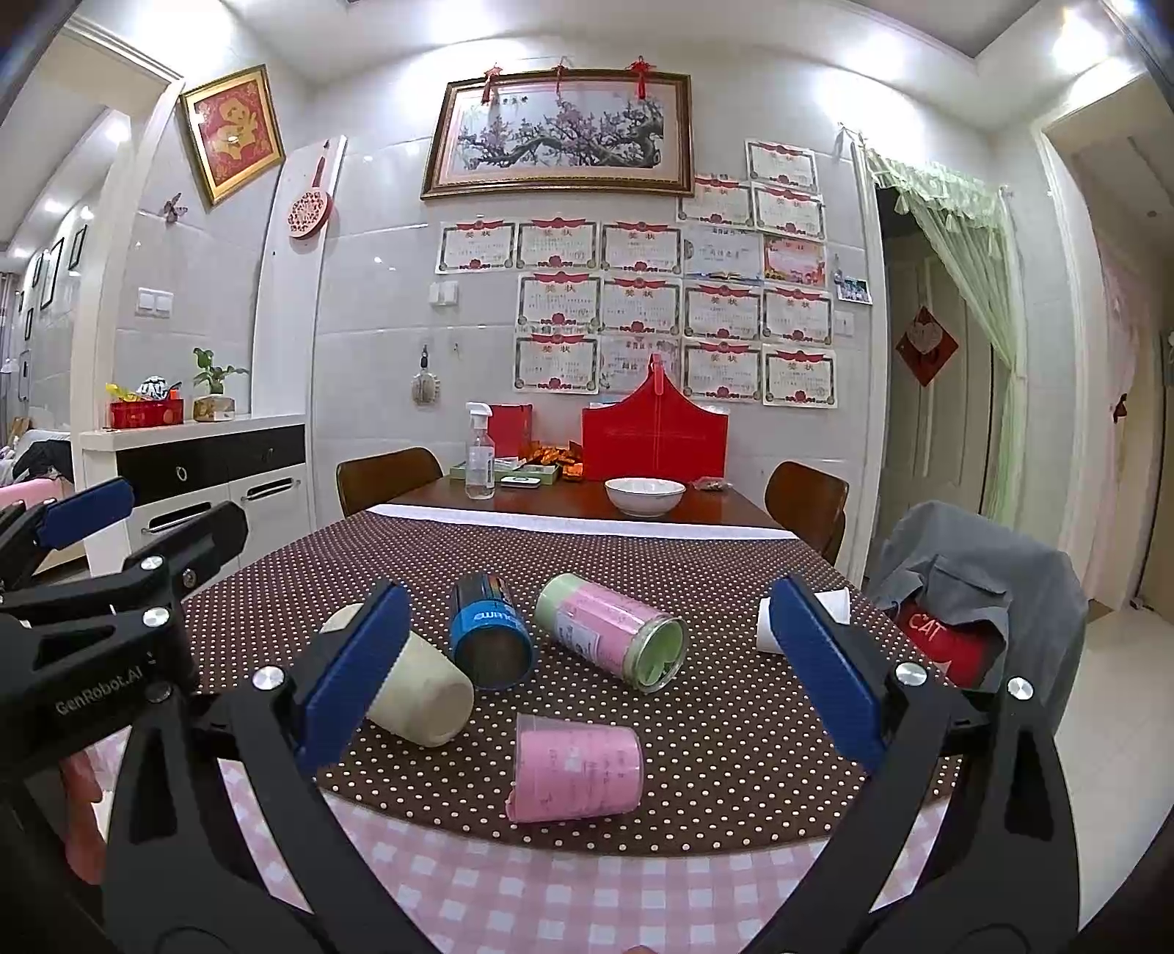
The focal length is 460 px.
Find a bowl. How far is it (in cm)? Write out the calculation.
Position in the image: (637, 494)
Opposite edges: (607, 495), (680, 499)
Span in pixels = sqrt((680 - 607)^2 + (499 - 495)^2) = 73 px
Physical span ≈ 14.9 cm
Depth = focal length * physical span / span in pixels = 460 * 14.9 / 73 = 93.9 cm
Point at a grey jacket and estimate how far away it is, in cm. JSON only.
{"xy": [968, 568], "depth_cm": 52.3}
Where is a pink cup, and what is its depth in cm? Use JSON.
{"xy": [572, 770], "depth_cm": 19.2}
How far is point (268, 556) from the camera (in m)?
0.528
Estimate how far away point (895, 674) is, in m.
0.064
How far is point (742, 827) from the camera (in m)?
0.184
